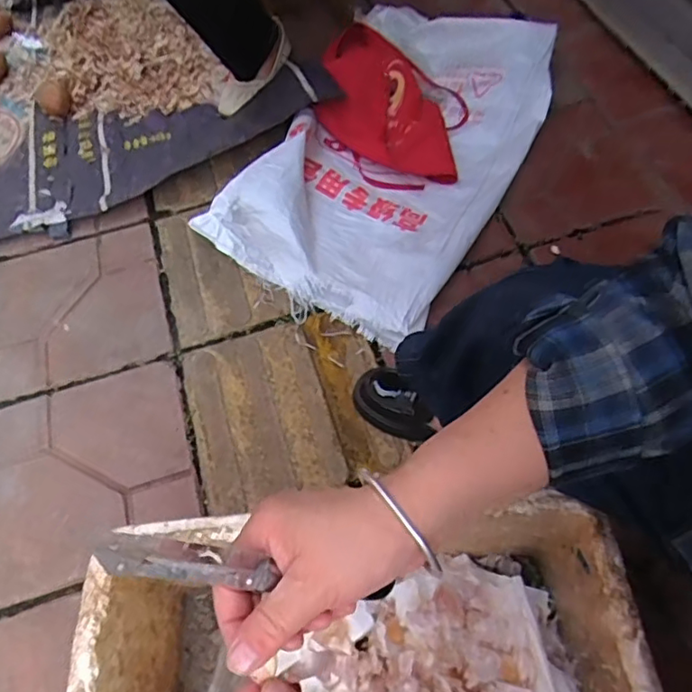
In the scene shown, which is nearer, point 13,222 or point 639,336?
point 639,336

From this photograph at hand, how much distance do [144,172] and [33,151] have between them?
262 millimetres

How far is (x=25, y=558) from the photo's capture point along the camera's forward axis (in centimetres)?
78.2

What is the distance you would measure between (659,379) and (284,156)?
77.9 cm

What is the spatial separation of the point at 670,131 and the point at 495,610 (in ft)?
3.126

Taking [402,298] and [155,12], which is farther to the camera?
[155,12]

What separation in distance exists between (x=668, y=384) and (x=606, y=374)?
0.033 meters

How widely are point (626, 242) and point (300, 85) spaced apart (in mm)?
681

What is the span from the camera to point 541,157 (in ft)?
3.644

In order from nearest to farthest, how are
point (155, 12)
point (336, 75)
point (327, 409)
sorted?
point (327, 409) < point (336, 75) < point (155, 12)

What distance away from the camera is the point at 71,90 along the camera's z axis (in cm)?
124.4

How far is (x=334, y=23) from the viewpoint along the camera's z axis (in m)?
1.311

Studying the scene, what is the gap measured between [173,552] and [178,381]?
0.661 meters

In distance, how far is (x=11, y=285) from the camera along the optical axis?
3.331 ft

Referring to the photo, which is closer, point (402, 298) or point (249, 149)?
point (402, 298)

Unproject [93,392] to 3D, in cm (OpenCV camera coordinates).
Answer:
(-39.2, 7.1, 90.0)

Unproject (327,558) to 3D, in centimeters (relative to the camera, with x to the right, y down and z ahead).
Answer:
(-0.9, 10.3, 28.5)

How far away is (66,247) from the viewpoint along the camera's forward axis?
1053mm

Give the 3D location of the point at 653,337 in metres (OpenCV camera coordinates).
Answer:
(0.162, -0.004, 0.308)

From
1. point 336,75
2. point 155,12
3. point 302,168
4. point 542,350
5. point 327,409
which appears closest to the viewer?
point 542,350

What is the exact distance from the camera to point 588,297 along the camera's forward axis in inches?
13.26

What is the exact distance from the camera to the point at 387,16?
4.013ft

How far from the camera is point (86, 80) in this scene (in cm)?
126.5
